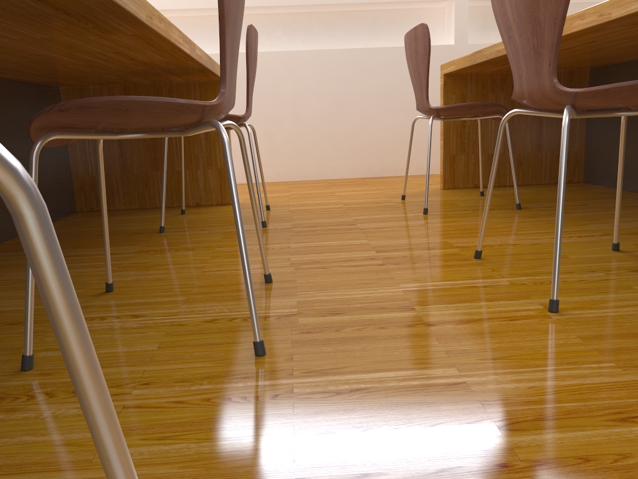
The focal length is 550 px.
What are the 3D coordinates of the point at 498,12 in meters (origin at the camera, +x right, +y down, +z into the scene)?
(0.39, -0.50, 1.21)

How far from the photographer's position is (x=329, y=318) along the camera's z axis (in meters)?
1.02

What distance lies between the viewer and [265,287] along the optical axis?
123 centimetres

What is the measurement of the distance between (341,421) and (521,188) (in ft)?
7.49

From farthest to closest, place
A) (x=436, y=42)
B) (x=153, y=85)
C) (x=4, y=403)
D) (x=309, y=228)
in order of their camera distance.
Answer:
(x=436, y=42)
(x=153, y=85)
(x=309, y=228)
(x=4, y=403)

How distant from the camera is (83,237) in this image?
6.28 ft

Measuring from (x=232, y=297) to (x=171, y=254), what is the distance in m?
0.50

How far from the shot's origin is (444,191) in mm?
2697

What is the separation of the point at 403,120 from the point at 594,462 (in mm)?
3089

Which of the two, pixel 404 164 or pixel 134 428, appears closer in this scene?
pixel 134 428

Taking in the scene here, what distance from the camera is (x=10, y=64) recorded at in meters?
1.60

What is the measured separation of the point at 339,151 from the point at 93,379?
3.34 m

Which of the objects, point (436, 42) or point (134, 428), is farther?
point (436, 42)

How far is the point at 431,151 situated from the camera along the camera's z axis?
11.6ft

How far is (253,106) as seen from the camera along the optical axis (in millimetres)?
3419

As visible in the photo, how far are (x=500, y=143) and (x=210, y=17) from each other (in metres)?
2.74

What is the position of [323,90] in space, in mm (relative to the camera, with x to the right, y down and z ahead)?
(25, -924, 3422)

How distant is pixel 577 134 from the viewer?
276 cm

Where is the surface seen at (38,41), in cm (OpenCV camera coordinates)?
(-62, -44, 123)

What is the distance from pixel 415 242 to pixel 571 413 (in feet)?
3.18

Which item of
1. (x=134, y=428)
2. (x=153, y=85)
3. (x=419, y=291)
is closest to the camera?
(x=134, y=428)

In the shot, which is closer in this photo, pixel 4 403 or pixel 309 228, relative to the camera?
pixel 4 403

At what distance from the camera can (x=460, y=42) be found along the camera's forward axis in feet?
11.2
